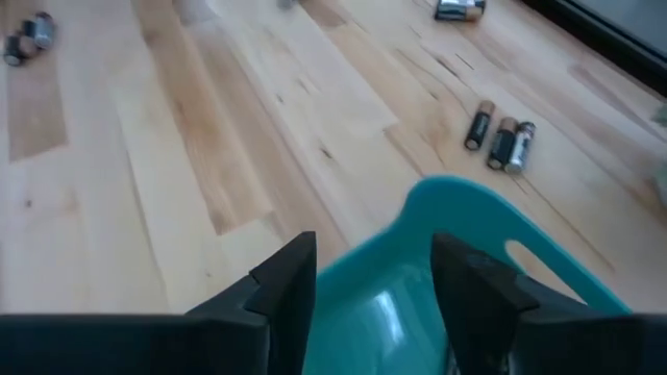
What's the along-axis gap between the gripper tips and the dark battery at pixel column 505, row 134? [mm] Number only. 170
Relative to my fingertips, how far to the side is the dark battery at pixel column 505, row 134? [mm] 121 to the right
Does the teal bin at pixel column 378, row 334 lie closer than 52 millimeters to the tips of the claw? True or false? false
